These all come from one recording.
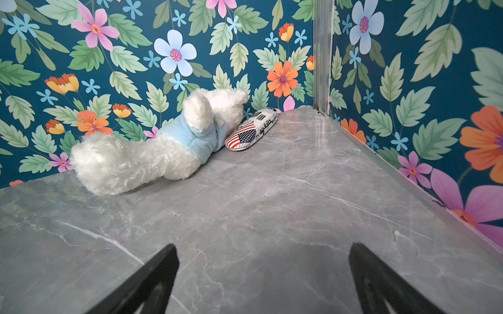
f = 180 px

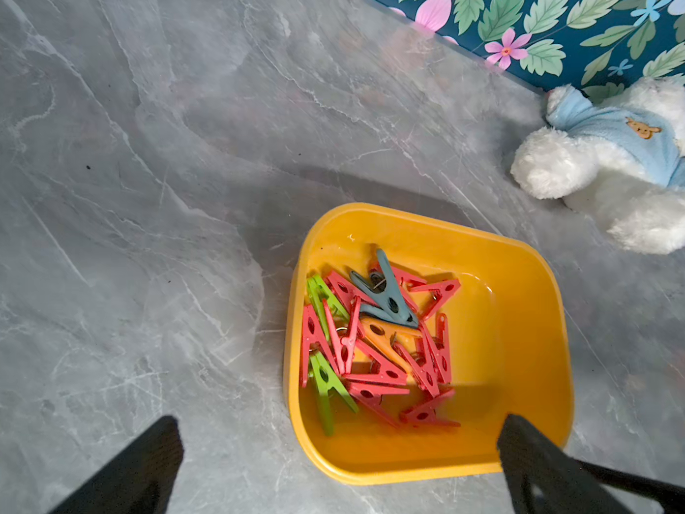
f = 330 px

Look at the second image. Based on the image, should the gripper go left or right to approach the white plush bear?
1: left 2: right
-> 2
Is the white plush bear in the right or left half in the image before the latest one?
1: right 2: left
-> 2
